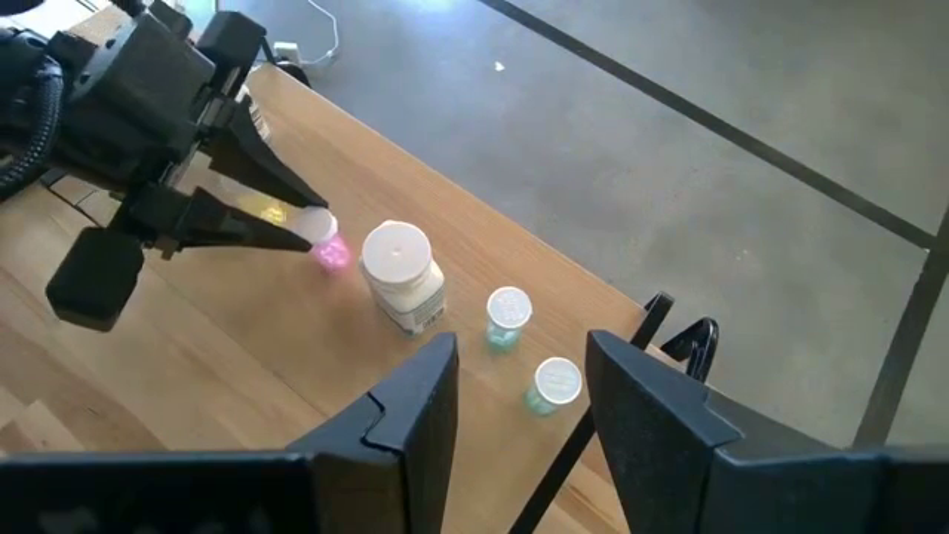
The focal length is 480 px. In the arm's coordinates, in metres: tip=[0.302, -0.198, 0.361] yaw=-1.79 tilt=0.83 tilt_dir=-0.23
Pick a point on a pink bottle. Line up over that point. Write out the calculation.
Pink bottle: at (318, 224)
Going straight down, the gripper lands at: (493, 455)
Offset right in the picture ≈ -0.114 m
Offset up in the picture ≈ 0.131 m
Picture right, in the arm's axes = (cos(yaw), sin(yaw)) = (cos(-1.79), sin(-1.79)) = (-0.217, -0.976)
Picture up, in the arm's axes = (-sin(yaw), cos(yaw)) = (0.976, -0.217)
Move = offset right × picture right + offset up × picture up = -0.114 × (-0.217, -0.976) + 0.131 × (0.976, -0.217) = (0.153, 0.083) m
New position = tip + move = (0.302, -0.198) + (0.153, 0.083) = (0.455, -0.115) m
Distance to move = √(0.153² + 0.083²) = 0.174 m
Lined up before moving (within 0.02 m)? 0.174 ≥ 0.02, so no
